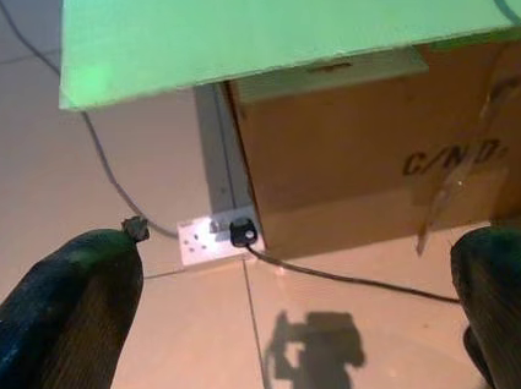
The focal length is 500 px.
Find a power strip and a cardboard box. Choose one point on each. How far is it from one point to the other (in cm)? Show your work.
Power strip: pixel (204, 236), depth ≈ 80.8 cm
Cardboard box: pixel (337, 163), depth ≈ 54.1 cm
Offset in the image plane ≈ 20.2 cm
Depth offset = 80.8 - 54.1 = 26.7 cm
Straight-line distance = √(offset in the image plane² + depth offset²) = √(20.2² + 26.7²) = 33.5 cm
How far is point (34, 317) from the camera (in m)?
0.066
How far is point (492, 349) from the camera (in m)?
0.088
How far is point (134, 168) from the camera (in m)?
0.876
